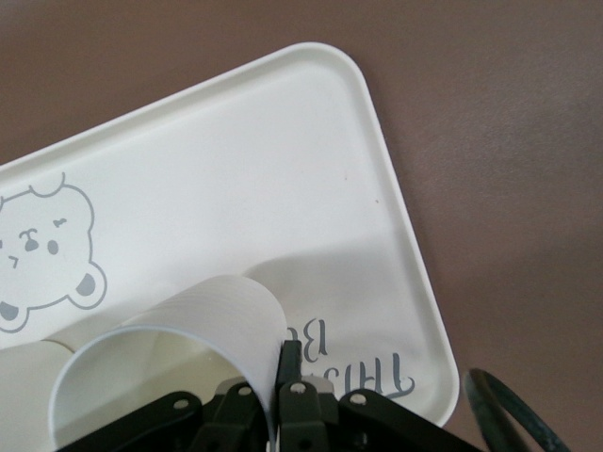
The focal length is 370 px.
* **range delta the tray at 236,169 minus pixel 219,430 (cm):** 12
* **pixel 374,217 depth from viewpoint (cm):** 20
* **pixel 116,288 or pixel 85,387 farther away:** pixel 116,288
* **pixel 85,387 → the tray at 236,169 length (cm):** 13
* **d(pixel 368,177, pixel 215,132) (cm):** 9
